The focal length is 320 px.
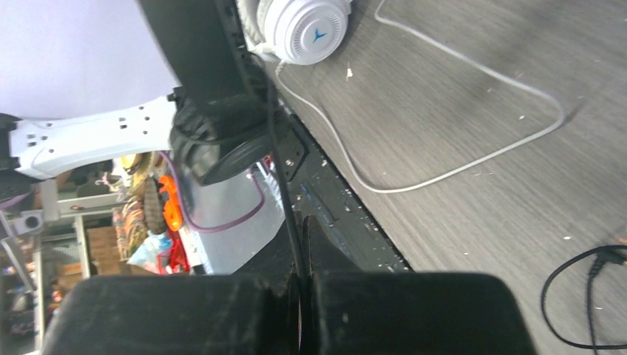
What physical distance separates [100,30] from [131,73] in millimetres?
97

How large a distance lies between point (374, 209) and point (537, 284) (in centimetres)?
16.6

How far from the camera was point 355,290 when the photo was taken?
3.3 cm

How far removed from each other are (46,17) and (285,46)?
465mm

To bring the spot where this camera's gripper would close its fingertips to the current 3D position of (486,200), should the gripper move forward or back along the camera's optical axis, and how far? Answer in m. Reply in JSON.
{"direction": "forward", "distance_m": 0.122}

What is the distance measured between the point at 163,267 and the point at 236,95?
11.057ft

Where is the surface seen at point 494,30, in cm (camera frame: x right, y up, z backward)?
(15.0, 12.3, -25.7)

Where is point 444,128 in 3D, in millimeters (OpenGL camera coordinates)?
(126, 49, -296)

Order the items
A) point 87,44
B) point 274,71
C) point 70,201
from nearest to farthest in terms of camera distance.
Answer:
point 274,71, point 87,44, point 70,201

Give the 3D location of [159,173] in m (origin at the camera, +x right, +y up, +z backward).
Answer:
(-0.428, 0.023, -0.908)

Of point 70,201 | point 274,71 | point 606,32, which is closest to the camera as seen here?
point 606,32

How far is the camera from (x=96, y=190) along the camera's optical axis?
3682 millimetres

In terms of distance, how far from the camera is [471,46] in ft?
0.894

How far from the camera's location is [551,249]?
9.37 inches

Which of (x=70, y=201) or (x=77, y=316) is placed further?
(x=70, y=201)

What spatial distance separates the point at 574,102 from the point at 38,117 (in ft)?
2.713

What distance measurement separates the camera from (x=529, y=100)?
24.2 centimetres

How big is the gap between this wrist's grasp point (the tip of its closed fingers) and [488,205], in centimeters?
19.7

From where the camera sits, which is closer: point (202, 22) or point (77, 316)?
point (77, 316)

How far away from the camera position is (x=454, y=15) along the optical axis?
0.925 feet

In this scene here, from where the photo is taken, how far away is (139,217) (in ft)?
11.179

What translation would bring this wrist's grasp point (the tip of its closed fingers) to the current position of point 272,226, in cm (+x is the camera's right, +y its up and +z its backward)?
(-5.9, -5.8, -38.8)

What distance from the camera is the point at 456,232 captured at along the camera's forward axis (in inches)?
11.56

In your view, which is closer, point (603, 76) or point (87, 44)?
point (603, 76)

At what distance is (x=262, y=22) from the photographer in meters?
0.344

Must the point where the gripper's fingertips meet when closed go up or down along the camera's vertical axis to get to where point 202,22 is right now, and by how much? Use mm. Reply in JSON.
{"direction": "up", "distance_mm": 73}

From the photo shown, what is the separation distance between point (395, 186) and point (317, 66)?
196 mm
